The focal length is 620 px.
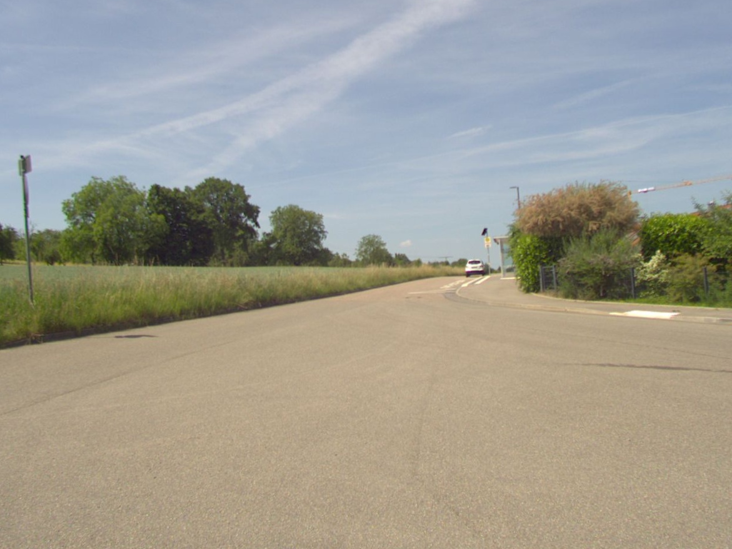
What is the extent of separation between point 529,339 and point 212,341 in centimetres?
639

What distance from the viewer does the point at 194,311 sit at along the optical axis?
17671mm

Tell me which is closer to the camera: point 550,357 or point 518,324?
point 550,357

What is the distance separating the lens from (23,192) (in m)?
12.1

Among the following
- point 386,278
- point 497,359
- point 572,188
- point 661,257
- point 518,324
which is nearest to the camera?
point 497,359

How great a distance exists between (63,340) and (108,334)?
1.52 m

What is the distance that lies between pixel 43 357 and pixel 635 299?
18540 millimetres

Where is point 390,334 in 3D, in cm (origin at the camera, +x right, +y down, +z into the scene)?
(53, 127, 1388)

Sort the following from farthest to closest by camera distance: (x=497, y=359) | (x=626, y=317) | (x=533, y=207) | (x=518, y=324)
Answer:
(x=533, y=207) > (x=626, y=317) > (x=518, y=324) > (x=497, y=359)

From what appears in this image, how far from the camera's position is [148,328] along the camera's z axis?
15.2m

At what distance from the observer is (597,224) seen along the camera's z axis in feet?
82.5

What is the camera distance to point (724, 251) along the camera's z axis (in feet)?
79.2

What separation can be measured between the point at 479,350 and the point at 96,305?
334 inches

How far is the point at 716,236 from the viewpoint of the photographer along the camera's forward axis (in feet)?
84.4

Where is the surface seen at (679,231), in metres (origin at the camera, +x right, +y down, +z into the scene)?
(12.66, -1.70, 25.74)

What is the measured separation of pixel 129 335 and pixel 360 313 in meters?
8.62

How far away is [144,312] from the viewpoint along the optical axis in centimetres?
1526

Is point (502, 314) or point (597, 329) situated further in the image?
point (502, 314)

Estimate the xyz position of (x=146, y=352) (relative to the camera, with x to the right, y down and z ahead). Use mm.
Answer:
(-3819, 1318, 10727)

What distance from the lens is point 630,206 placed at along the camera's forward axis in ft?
81.9

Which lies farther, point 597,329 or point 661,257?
point 661,257

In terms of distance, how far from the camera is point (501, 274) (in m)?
39.5

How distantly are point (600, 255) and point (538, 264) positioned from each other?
3.08m
